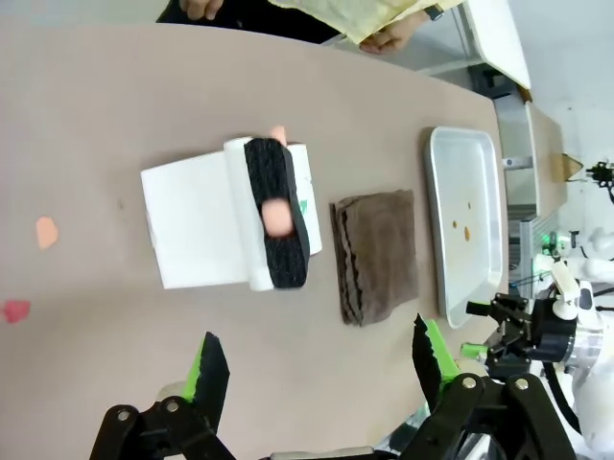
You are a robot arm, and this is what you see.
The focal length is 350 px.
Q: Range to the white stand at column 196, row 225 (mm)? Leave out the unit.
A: 264
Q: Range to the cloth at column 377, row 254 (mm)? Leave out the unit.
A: 458
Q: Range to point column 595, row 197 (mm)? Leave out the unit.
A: 2794
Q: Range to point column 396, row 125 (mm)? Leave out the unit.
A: 500
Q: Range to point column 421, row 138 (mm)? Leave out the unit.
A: 551
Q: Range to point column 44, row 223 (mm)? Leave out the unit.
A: 213
